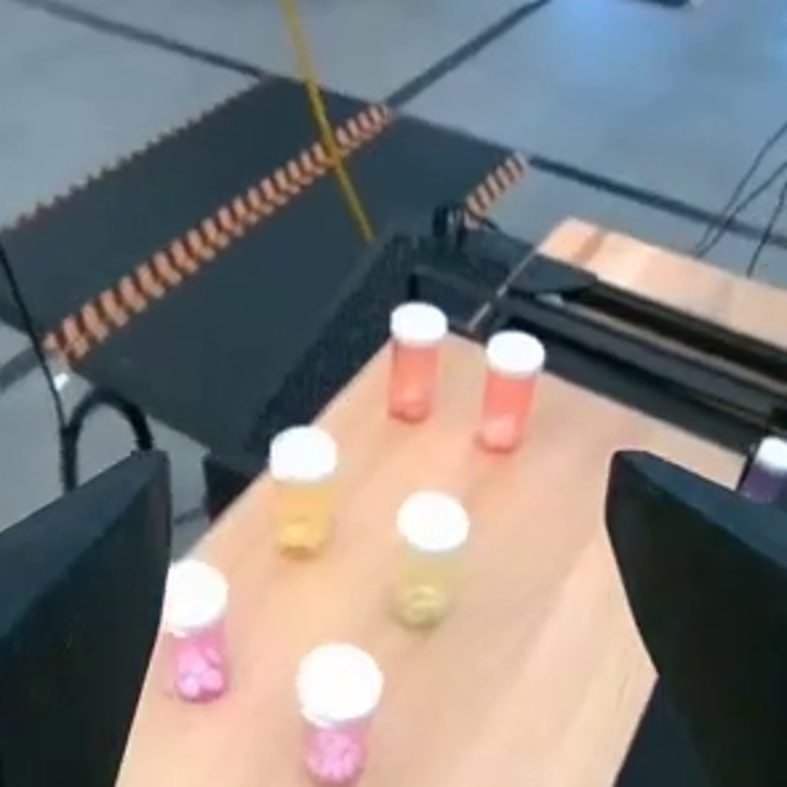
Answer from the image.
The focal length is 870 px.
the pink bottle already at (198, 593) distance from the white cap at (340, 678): 5.8 centimeters.
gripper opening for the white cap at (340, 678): 2.7 centimeters.
